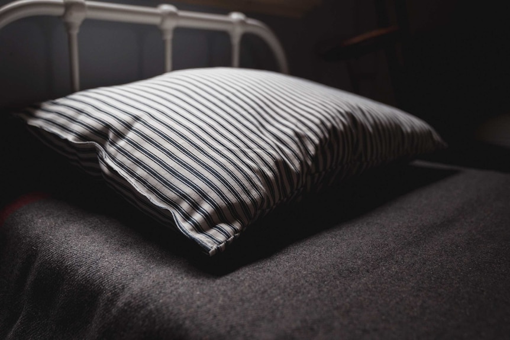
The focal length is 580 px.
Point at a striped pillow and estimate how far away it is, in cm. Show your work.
Position in the image: (225, 142)
Opposite edges: (48, 142), (441, 142)
Size in pixels = 441 - 48 = 393 px
Physical size: about 63.7 cm
Distance = focal length * physical size / size in pixels = 580 * 63.7 / 393 = 94.0 cm
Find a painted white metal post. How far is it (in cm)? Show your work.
Position in the image: (168, 31)
Opposite edges: (167, 71), (168, 5)
Size in pixels = sqrt((168 - 167)^2 + (71 - 5)^2) = 66 px
Physical size: about 15.1 cm
Distance = focal length * physical size / size in pixels = 580 * 15.1 / 66 = 132.7 cm
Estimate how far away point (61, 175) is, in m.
1.069
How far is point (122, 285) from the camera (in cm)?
77.6
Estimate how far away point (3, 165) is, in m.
1.203
